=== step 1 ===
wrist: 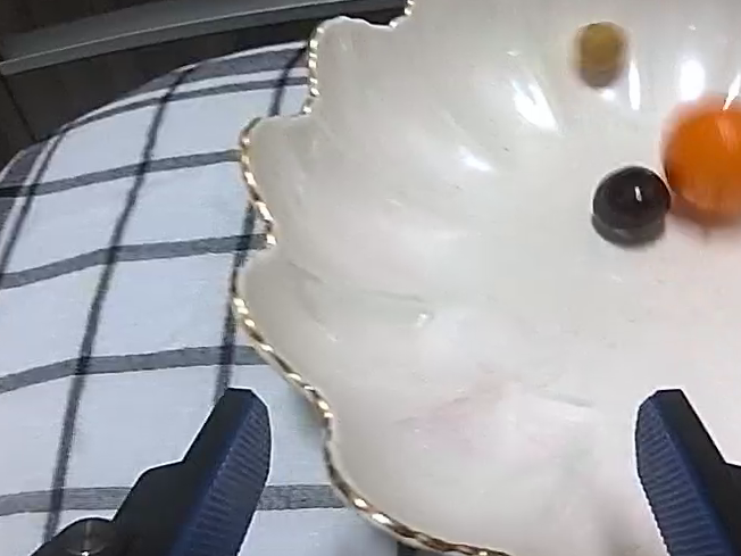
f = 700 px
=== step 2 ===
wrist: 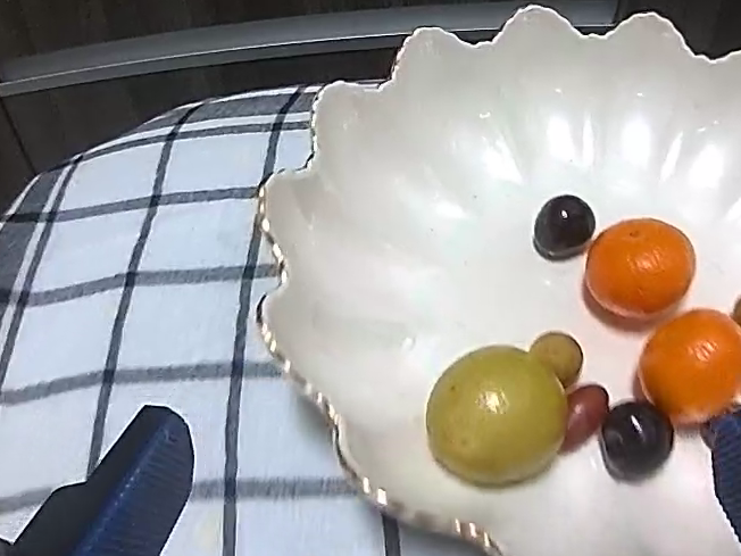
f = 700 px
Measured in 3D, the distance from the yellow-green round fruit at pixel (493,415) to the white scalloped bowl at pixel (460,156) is 0.155 m.
